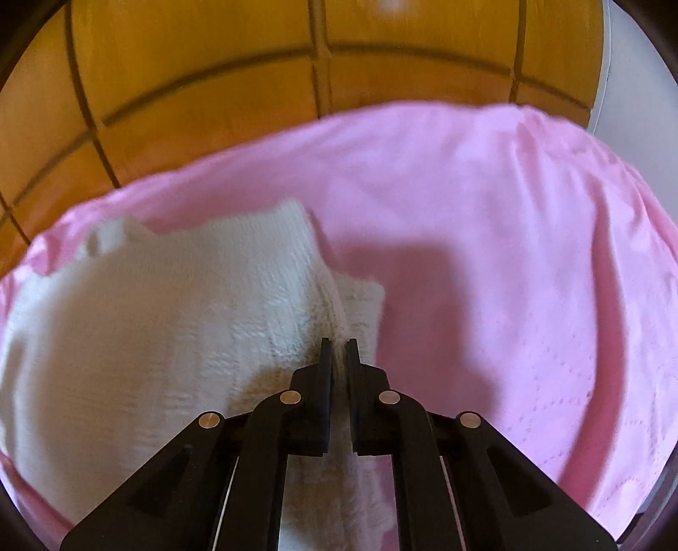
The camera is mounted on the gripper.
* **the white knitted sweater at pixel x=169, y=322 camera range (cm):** 13.1
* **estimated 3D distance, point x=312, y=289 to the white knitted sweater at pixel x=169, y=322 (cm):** 8.9
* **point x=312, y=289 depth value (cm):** 13.6
